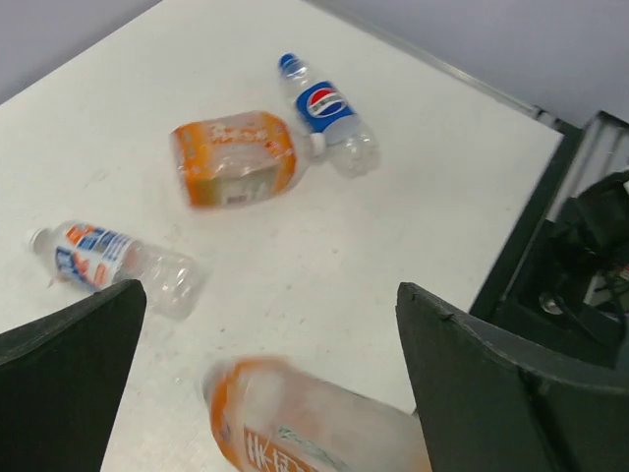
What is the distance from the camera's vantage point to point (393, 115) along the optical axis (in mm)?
681

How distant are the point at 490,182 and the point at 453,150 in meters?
0.07

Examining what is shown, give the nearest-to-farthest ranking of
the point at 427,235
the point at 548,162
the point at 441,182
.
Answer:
the point at 427,235, the point at 441,182, the point at 548,162

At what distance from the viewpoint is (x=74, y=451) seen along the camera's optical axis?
0.10m

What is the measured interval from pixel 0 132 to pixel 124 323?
609 mm

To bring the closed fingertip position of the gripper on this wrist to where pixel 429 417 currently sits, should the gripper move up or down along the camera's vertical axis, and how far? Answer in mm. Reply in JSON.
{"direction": "down", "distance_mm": 31}

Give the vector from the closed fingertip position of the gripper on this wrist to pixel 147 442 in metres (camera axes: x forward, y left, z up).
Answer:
(0.266, 0.153, -0.191)

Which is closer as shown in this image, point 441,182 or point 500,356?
point 500,356

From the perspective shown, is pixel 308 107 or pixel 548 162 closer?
pixel 308 107

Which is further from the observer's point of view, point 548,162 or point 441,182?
point 548,162

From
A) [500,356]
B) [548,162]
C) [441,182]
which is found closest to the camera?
[500,356]

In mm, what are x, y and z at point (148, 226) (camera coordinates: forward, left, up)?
(530, 213, 12)

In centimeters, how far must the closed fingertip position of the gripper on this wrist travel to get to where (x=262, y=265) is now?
38.2

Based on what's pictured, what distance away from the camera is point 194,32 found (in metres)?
0.72

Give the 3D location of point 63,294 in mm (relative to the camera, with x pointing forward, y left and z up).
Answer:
(473, 294, -68)

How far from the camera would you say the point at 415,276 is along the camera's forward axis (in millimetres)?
549

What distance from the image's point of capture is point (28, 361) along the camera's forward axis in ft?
0.26

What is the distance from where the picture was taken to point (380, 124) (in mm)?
668

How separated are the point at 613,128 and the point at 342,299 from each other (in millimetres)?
562

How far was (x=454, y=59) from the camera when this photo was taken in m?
0.80

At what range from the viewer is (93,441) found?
107 mm

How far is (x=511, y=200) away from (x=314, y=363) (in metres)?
0.38

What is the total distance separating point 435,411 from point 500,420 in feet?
0.11

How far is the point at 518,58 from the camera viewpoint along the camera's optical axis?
2.424 ft

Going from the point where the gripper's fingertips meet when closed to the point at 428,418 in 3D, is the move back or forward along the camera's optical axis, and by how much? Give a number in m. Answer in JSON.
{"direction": "back", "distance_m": 0.029}

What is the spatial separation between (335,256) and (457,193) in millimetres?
211

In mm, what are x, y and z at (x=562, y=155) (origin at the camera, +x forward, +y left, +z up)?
(688, -384, 124)
